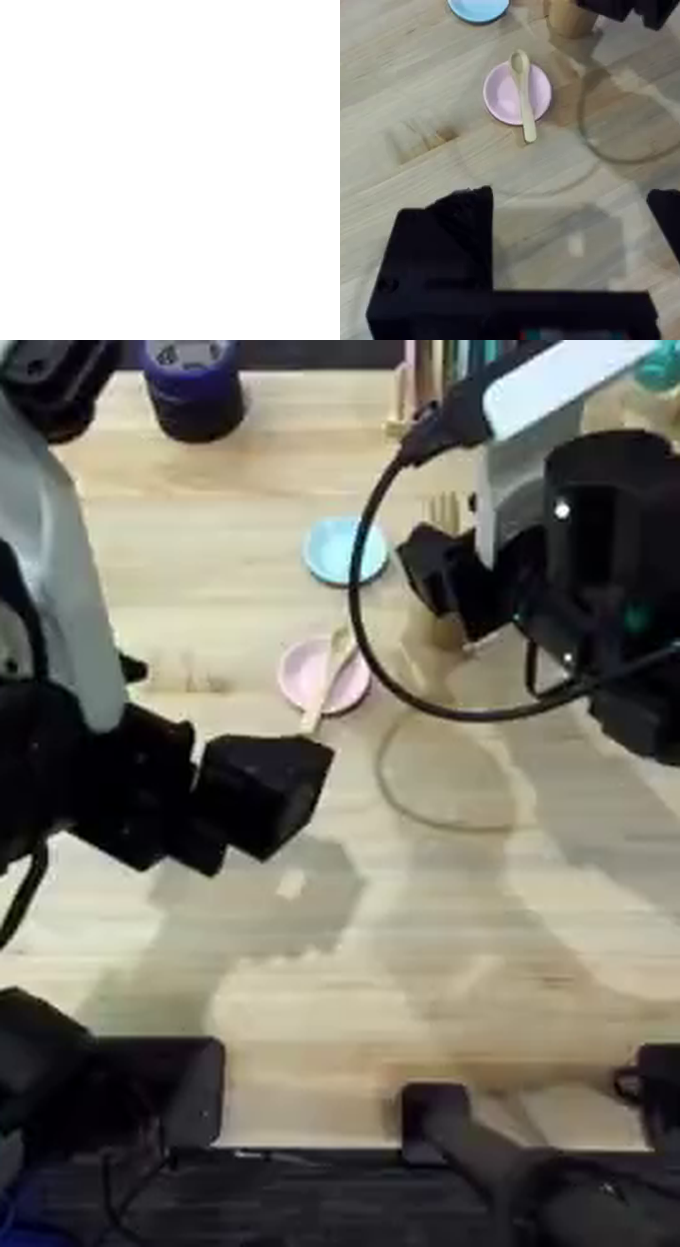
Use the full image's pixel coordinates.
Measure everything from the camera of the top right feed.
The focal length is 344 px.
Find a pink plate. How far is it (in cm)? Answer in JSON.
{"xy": [502, 98], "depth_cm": 40.6}
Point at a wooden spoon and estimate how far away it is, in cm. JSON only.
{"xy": [522, 93], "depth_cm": 39.4}
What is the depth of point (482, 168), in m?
0.396
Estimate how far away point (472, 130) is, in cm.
40.3
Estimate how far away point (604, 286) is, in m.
0.377
